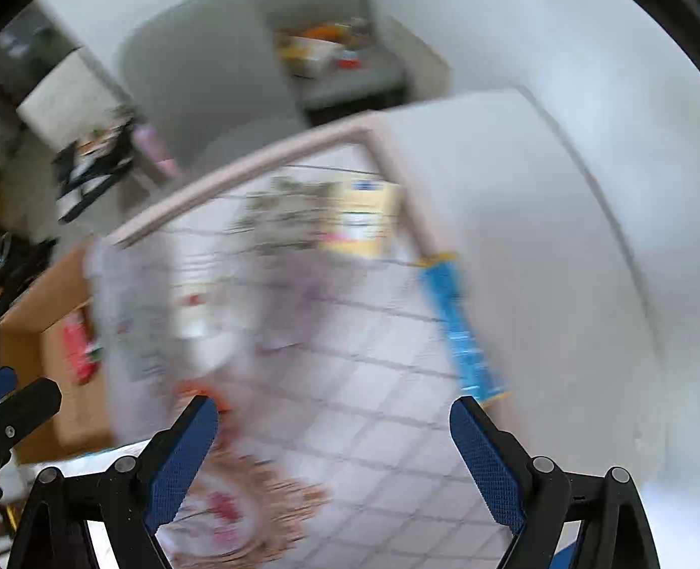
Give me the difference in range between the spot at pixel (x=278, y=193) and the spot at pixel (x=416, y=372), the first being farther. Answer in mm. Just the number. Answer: 66
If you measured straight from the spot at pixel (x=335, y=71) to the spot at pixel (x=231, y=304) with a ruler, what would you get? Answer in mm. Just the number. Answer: 868
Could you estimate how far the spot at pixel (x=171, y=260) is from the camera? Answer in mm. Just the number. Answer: 378
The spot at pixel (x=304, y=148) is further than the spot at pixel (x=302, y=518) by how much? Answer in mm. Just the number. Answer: 120
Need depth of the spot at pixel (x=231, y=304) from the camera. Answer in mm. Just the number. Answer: 357
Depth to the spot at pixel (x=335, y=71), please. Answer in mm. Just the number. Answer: 833
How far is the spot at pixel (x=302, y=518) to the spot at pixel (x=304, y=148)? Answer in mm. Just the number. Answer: 482
